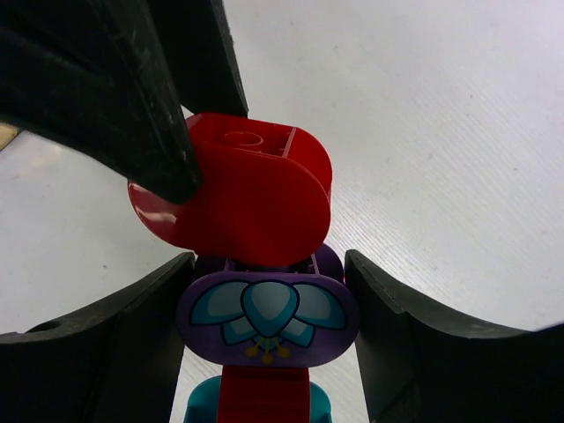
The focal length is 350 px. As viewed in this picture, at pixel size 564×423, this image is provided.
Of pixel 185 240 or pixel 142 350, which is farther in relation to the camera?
pixel 185 240

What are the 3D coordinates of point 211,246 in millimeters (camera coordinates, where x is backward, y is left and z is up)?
(-110, 23, -10)

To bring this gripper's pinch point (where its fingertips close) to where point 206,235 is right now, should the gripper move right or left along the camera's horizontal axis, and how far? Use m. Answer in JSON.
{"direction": "left", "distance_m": 0.019}

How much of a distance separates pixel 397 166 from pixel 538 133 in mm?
130

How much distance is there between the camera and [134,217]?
301 mm

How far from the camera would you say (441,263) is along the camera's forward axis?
302 millimetres

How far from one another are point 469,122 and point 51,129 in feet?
1.051

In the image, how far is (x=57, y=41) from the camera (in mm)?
68

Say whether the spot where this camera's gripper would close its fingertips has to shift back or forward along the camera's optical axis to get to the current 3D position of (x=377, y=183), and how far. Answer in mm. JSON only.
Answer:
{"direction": "forward", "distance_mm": 155}

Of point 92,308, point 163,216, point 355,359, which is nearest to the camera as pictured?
point 92,308

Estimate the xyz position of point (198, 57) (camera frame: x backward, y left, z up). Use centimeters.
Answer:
(-10.9, 2.7, 4.9)

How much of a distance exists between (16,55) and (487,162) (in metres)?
0.333

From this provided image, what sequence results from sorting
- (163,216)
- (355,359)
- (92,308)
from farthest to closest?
(355,359) → (163,216) → (92,308)

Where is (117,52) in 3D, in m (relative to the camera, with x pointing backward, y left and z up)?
(-0.068, 0.033, 0.032)

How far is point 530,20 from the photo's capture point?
12.21 inches

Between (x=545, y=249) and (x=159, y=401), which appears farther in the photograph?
(x=545, y=249)

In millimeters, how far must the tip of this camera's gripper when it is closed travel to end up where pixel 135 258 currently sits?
195

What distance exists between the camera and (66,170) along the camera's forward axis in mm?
302

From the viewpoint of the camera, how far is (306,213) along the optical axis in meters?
0.104

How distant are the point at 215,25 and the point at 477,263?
0.963 feet

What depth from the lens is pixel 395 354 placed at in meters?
0.082

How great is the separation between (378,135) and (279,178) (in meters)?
0.231

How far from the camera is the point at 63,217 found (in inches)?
11.83

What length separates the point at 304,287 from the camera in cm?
11.4

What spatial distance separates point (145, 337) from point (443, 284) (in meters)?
0.275

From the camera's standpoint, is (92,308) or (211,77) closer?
(92,308)

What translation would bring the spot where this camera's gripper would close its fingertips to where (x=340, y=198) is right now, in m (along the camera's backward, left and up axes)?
(-0.154, -0.054, 0.033)
